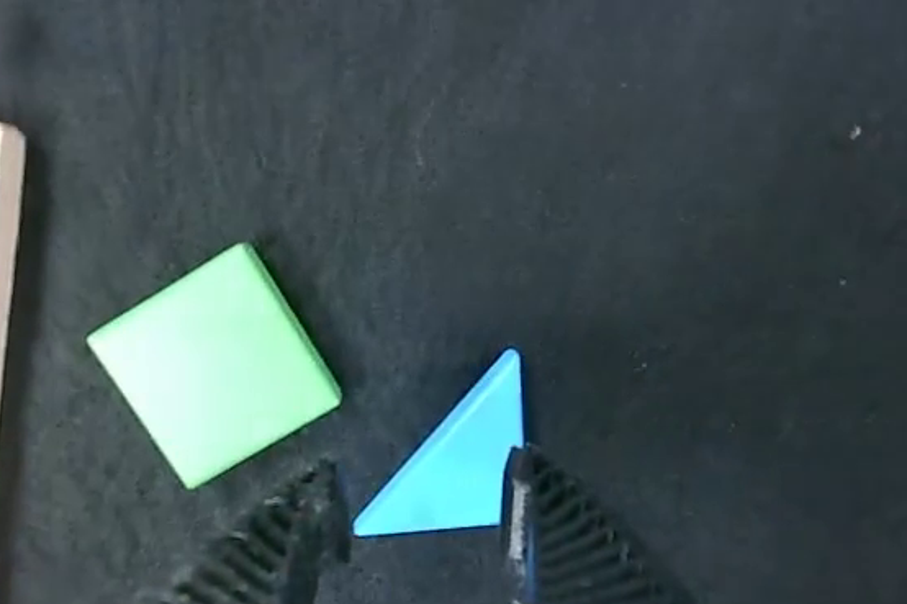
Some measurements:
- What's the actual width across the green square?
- 3.5cm.
